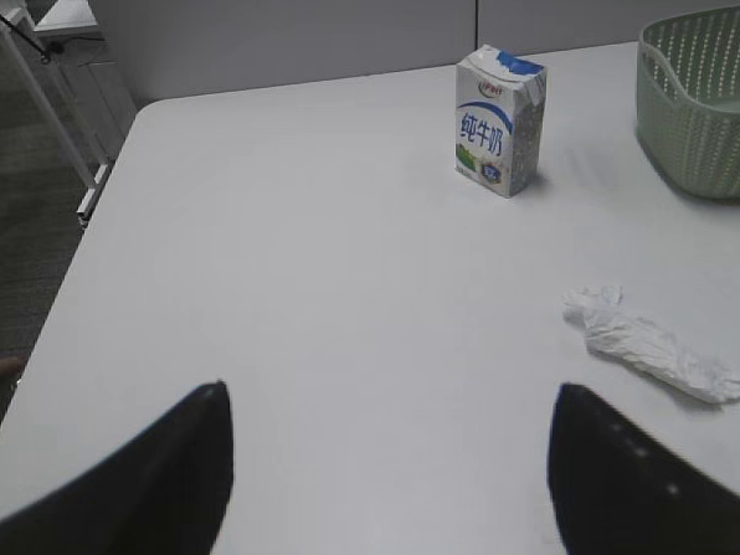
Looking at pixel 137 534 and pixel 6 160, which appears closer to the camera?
pixel 137 534

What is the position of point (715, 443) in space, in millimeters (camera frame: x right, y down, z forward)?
(193, 93, 344)

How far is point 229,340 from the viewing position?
1.423 feet

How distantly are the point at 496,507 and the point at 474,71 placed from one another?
295 millimetres

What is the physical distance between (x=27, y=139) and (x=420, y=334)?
6.091 feet

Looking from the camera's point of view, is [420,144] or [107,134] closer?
[420,144]

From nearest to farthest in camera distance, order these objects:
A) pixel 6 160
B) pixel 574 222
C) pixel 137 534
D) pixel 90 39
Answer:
pixel 137 534
pixel 574 222
pixel 90 39
pixel 6 160

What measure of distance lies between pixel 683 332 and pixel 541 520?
0.161 metres

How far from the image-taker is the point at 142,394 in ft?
1.349

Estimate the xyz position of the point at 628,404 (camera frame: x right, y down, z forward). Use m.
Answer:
(0.154, 0.075, 0.366)

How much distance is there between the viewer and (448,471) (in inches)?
13.81

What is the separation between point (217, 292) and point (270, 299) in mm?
43

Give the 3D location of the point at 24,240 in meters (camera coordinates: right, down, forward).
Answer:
(-0.863, -0.094, 1.545)

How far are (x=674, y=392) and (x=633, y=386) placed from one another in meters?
0.023

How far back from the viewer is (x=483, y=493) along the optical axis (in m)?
0.340

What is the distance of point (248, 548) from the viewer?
336mm

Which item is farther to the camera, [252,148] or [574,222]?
[252,148]

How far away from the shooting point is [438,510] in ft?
1.104

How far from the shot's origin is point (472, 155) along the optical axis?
49.9 cm

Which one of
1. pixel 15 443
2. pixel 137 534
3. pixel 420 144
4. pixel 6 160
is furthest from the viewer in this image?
pixel 6 160

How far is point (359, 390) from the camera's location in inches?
15.50

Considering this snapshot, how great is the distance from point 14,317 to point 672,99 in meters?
1.382

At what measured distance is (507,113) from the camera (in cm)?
44.2
